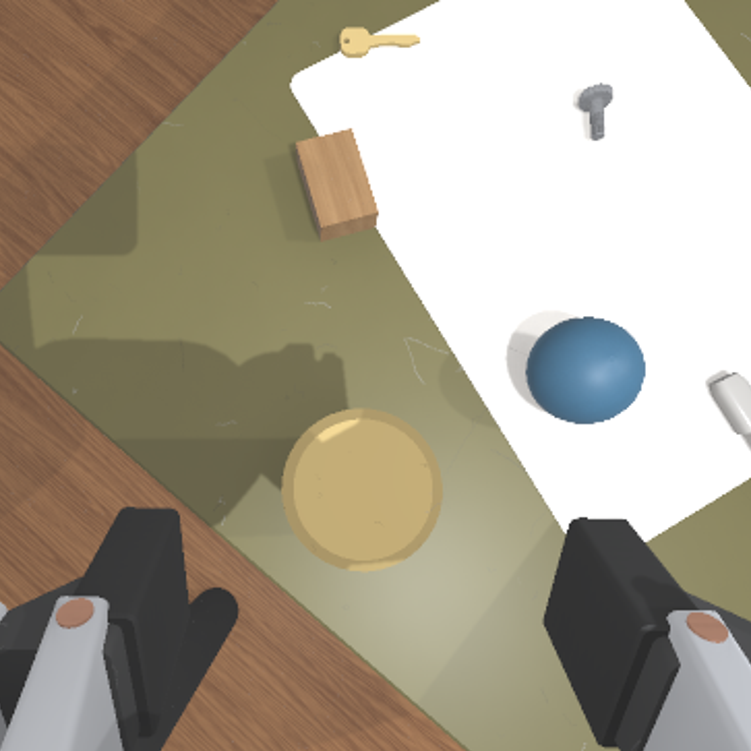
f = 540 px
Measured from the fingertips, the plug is 0.302 m away.
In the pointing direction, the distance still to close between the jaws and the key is 0.331 m.
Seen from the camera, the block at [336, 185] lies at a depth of 0.313 m.
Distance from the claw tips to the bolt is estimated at 0.346 m.
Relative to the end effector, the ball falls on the right.
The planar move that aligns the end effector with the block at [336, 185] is 0.002 m to the left and 0.048 m up.
